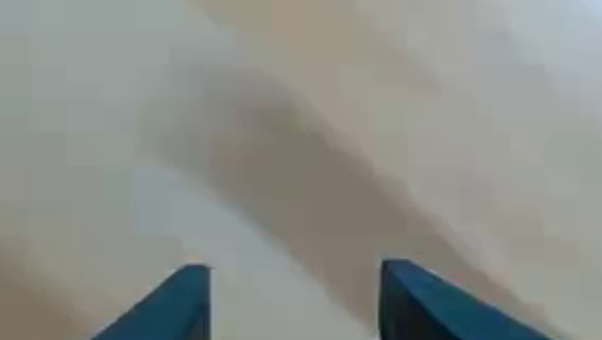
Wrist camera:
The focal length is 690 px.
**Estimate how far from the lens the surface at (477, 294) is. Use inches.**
9.6

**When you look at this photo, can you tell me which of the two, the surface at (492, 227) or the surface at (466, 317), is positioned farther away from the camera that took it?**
surface at (492, 227)

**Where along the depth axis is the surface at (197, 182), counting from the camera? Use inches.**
8.7

